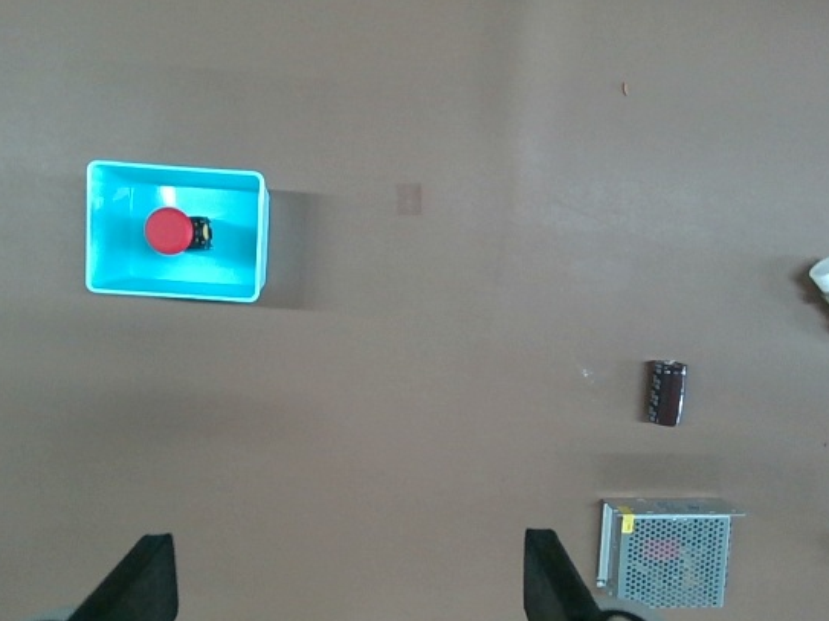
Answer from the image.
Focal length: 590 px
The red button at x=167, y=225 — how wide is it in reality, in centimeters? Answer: 3.8 cm.
